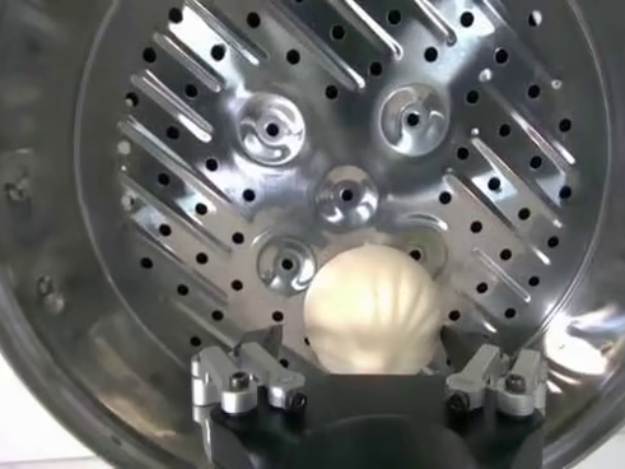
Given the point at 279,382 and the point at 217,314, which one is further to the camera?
the point at 217,314

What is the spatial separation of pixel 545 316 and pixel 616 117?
0.378 ft

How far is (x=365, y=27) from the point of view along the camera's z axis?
202 mm

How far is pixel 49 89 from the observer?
0.633ft

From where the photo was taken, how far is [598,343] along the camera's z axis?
188 mm

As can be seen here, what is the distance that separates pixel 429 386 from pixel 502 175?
0.408 feet

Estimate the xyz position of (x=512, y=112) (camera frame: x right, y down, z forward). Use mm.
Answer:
(104, -63, 208)

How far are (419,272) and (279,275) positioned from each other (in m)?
0.081

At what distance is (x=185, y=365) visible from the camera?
0.260m

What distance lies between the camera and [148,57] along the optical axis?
213 millimetres

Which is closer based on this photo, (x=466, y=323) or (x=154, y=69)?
(x=154, y=69)

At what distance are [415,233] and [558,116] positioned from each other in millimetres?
95

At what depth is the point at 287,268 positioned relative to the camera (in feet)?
0.799

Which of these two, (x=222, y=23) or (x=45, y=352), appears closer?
(x=45, y=352)

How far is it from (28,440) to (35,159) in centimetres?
41.1

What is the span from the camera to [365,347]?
8.89 inches

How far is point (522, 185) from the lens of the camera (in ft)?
0.717

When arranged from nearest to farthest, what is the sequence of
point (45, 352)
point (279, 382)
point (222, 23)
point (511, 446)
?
1. point (511, 446)
2. point (279, 382)
3. point (45, 352)
4. point (222, 23)

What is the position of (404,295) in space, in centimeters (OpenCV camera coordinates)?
(5.1, 3.4, 22.9)

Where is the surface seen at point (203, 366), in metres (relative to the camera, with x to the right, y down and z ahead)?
(-0.044, 0.053, 0.172)

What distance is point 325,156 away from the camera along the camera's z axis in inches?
8.73

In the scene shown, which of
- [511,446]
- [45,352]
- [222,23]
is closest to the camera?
[511,446]

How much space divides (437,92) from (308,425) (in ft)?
0.545
